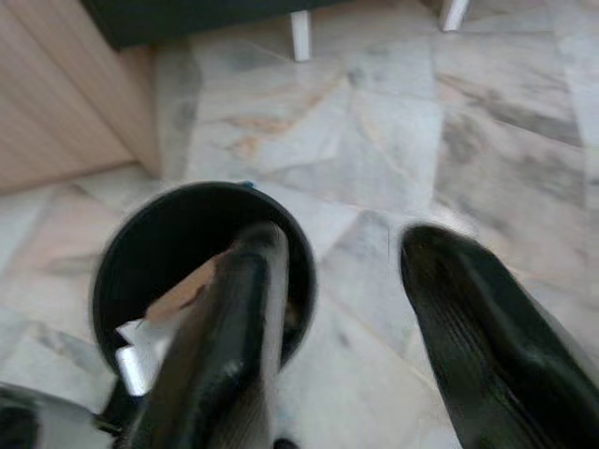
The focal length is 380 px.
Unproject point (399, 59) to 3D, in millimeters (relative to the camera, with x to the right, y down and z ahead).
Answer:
(255, -398, 958)

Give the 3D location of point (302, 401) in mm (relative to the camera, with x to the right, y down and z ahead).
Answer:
(8, 340, 693)

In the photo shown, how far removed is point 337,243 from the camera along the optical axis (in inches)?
31.50

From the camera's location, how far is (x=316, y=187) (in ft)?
2.80

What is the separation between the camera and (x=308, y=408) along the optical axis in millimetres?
689

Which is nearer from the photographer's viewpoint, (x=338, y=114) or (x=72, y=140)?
(x=72, y=140)

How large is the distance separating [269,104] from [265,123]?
0.05m

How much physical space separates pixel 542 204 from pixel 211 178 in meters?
0.73

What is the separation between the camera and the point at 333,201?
0.84 m

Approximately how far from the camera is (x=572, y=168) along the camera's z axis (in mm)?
836

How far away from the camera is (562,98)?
2.911 feet

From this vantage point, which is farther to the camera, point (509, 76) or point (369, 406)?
point (509, 76)

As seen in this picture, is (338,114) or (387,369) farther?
(338,114)

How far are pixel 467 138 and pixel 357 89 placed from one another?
0.935 ft

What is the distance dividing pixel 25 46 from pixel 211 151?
424 mm

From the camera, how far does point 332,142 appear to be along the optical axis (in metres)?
0.89

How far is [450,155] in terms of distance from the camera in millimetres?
860

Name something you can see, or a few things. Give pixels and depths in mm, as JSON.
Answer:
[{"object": "rubbish bin", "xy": [121, 253], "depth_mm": 517}]
